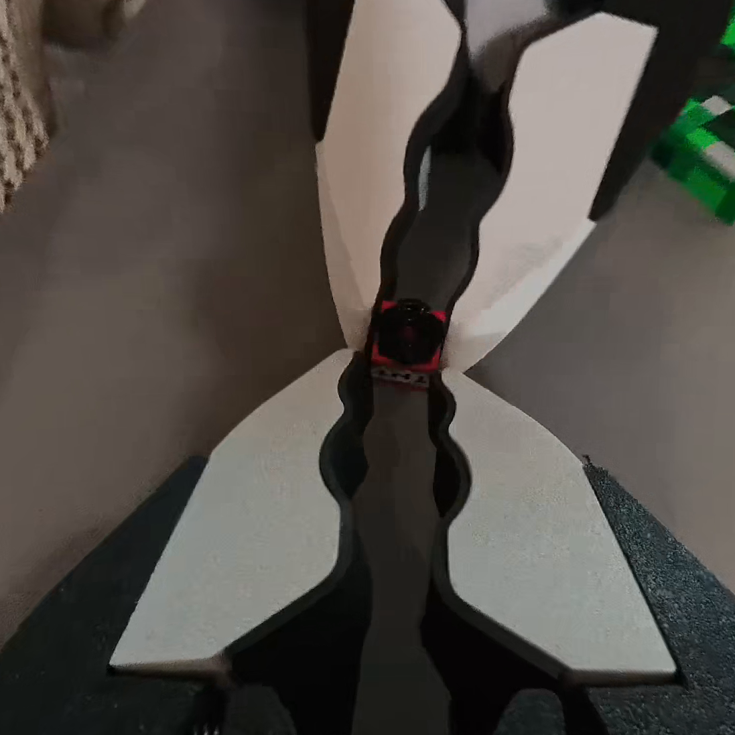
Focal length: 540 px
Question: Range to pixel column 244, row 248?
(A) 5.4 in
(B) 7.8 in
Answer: B

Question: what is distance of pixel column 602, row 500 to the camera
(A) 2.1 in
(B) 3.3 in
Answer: B

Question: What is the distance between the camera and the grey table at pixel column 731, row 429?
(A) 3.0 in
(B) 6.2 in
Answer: B

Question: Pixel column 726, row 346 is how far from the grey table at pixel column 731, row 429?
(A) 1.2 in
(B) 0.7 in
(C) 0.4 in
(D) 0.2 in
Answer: A

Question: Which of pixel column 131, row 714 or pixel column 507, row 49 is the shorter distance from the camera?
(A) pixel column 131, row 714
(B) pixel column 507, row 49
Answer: A

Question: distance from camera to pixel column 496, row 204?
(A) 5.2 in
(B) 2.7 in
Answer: A

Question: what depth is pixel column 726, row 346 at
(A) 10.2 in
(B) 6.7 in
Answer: B

